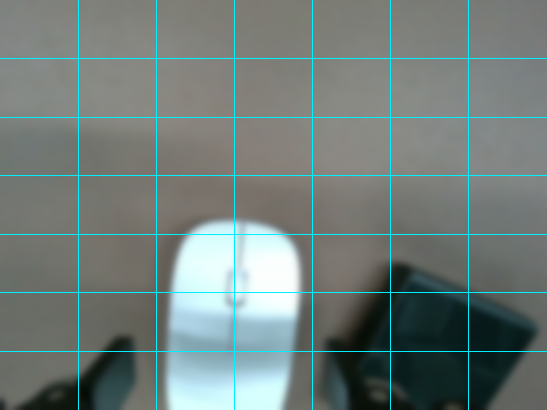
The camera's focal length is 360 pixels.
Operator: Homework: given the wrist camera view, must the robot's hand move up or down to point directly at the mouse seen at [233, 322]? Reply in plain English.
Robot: It has to go up to point at the mouse seen at [233, 322].
